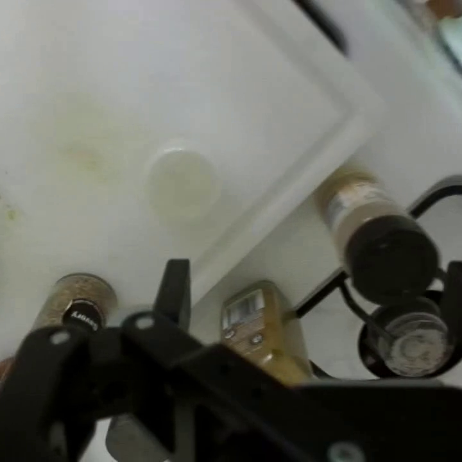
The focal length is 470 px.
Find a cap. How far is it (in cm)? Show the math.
Position in the image: (393, 260)
Endpoints: (350, 274), (433, 243)
Size in the image = √((433 - 350)² + (274 - 243)²) = 89 px
Real size ≈ 4.3 cm
Depth = focal length × real size / size in the image = 470 × 4.3 / 89 = 22.7 cm
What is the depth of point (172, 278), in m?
0.142
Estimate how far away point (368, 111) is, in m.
0.266
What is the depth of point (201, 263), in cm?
30.7
